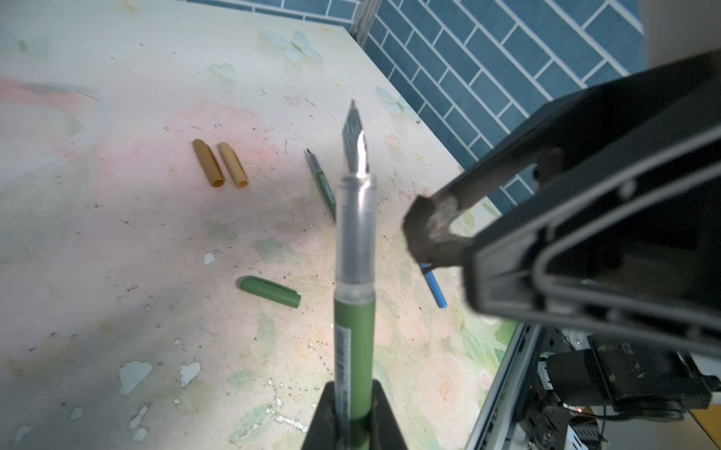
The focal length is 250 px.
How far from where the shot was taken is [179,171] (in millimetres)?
274

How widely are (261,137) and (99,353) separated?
275 millimetres

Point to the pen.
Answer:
(353,311)

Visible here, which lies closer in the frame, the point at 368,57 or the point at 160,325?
the point at 160,325

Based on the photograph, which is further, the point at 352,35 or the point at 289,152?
the point at 352,35

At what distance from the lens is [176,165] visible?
0.28m

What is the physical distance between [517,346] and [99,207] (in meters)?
0.54

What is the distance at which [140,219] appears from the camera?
0.776ft

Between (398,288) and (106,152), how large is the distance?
34.6cm

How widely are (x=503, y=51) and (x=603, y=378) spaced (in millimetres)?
551

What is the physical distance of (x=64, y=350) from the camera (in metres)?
0.18

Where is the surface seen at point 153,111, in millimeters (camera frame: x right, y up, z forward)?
(-230, 147, 294)

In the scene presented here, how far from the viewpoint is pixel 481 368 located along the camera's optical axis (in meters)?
0.34

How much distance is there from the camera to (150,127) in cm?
28.4

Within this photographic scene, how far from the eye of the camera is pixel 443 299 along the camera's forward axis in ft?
1.15

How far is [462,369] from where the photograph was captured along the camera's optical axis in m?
0.32

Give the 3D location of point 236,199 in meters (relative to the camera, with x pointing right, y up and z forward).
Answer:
(-0.131, 0.049, 0.289)

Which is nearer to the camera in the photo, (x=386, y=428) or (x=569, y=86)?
(x=386, y=428)
